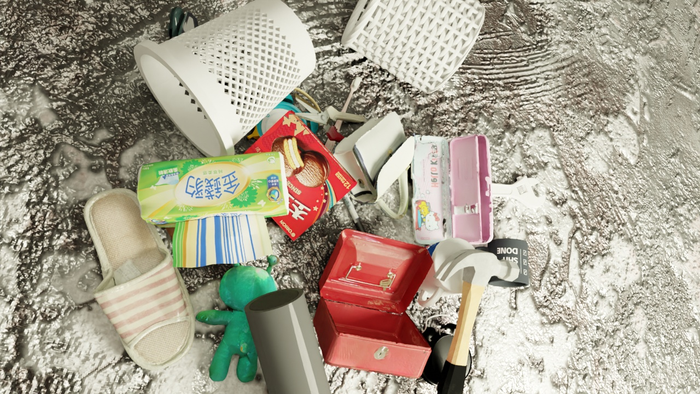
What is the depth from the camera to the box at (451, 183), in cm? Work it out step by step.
Edge pixels: (474, 134), (474, 245)
Physical span across the line of sight ≈ 20.3 cm
Span in the image = 245 − 134 = 111 px
Focal length ≈ 500 px
Depth = focal length × physical span / span in the image = 500 × 20.3 / 111 = 91.4 cm
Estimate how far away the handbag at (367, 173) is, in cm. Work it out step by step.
Edge pixels: (392, 112), (392, 218)
Physical span across the line of sight ≈ 18.2 cm
Span in the image = 218 − 112 = 106 px
Depth = focal length × physical span / span in the image = 500 × 18.2 / 106 = 85.8 cm
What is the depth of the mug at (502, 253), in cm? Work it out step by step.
Edge pixels: (476, 248), (528, 248)
Physical span across the line of sight ≈ 9.5 cm
Span in the image = 528 − 476 = 52 px
Depth = focal length × physical span / span in the image = 500 × 9.5 / 52 = 91.3 cm
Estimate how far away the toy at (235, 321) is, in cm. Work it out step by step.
Edge pixels: (273, 255), (241, 382)
Physical span across the line of sight ≈ 19.0 cm
Span in the image = √((273 − 241)² + (382 − 255)²) = 131 px
Depth = focal length × physical span / span in the image = 500 × 19.0 / 131 = 72.5 cm
